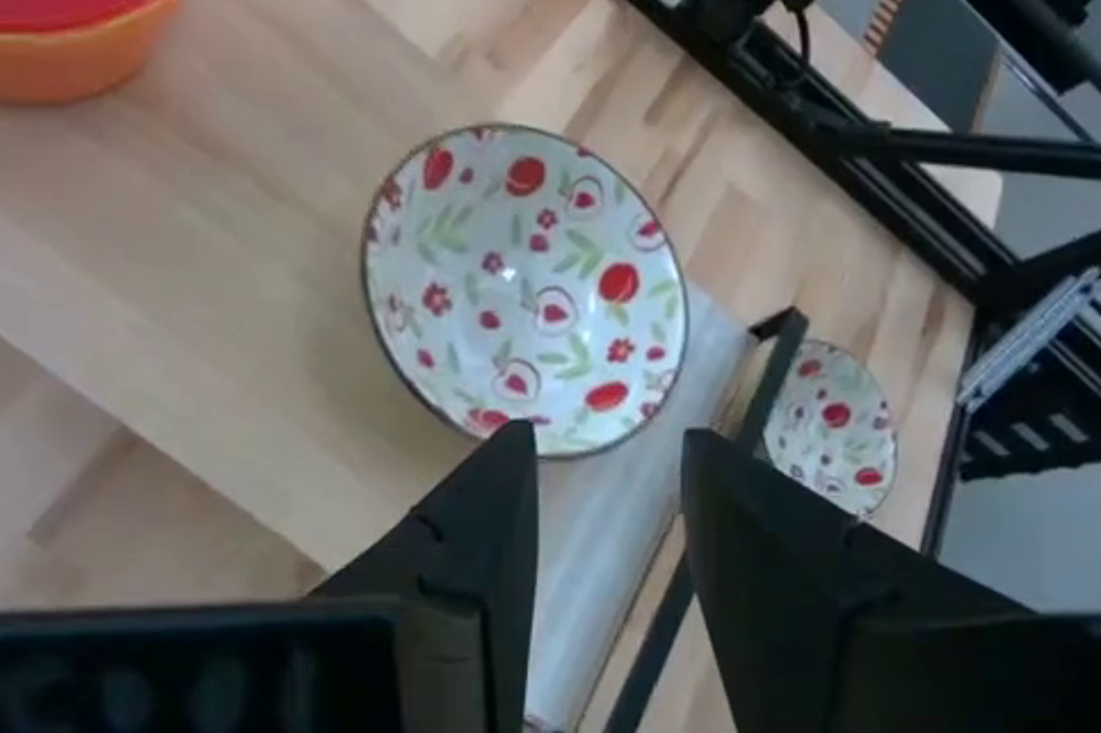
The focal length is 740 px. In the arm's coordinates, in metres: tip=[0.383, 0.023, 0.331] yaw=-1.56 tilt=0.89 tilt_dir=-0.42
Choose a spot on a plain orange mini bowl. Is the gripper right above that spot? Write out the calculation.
Plain orange mini bowl: pixel (14, 3)
Going straight down, the gripper lands at: (350, 578)
Gap right in the image ≈ -0.140 m
Gap up in the image ≈ 0.179 m
Image right, in the arm's axes = (cos(yaw), sin(yaw)) = (cos(-1.56), sin(-1.56)) = (0.011, -1.000)
Image up, in the arm's axes = (-sin(yaw), cos(yaw)) = (1.000, 0.011)
Move = gap right · image right + gap up · image up = -0.140 · (0.011, -1.000) + 0.179 · (1.000, 0.011) = (0.177, 0.142) m
Goal = tip + move = (0.383, 0.023) + (0.177, 0.142) = (0.560, 0.165) m
Distance to move = √(0.177² + 0.142²) = 0.227 m
Lined up (within 0.02 m)? 0.227 ≥ 0.02, so no
